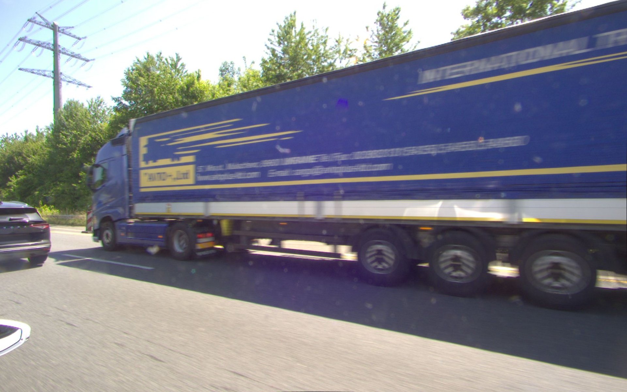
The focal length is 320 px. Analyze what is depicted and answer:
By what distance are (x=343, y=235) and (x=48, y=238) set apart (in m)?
7.31

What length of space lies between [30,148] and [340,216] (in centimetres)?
6738

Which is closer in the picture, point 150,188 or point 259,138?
point 259,138

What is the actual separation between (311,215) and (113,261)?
19.0ft

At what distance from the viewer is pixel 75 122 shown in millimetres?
41551

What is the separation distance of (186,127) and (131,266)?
3647mm

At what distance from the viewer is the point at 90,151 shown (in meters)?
36.2

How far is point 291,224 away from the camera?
7.39 m

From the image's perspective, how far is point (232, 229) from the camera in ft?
28.9

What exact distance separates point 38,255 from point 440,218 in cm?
928

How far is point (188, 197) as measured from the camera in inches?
335

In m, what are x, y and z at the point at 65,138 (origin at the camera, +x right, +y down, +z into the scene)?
(-30.89, -7.64, 39.86)

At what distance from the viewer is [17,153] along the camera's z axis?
5250 cm

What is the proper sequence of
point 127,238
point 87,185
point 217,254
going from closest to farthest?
point 217,254 → point 127,238 → point 87,185

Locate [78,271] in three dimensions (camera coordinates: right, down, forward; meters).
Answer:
(-5.29, 1.51, 7.19)

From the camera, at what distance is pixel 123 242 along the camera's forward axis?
1029cm

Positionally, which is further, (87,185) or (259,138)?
(87,185)

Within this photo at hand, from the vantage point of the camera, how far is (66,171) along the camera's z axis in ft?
134

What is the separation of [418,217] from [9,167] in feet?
224

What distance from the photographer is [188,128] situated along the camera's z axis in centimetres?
851

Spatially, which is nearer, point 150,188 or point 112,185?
point 150,188

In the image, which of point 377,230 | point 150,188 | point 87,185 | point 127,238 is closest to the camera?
point 377,230

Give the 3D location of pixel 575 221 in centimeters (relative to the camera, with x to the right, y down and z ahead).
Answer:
(353, 25, 432)
